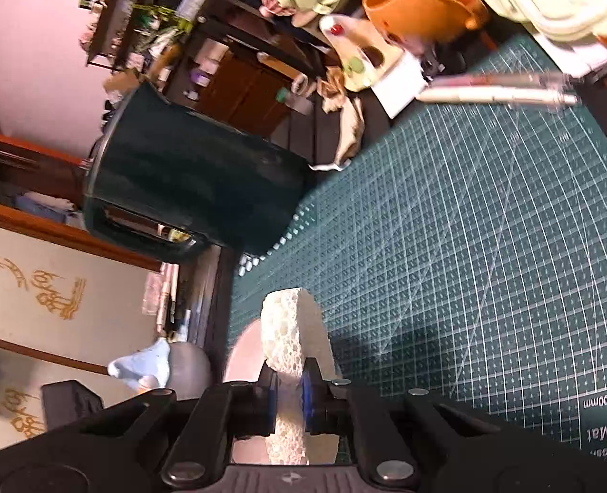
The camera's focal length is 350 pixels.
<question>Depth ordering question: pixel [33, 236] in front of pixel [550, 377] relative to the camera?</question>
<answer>no</answer>
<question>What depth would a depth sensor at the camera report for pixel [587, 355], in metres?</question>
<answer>~0.12 m</answer>
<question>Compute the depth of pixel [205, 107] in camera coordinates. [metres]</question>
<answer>~1.84 m</answer>
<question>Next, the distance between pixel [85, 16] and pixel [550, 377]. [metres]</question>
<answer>~2.45 m</answer>
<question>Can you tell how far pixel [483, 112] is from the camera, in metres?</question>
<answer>~0.22 m</answer>
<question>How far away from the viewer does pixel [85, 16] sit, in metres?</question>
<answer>~1.49 m</answer>
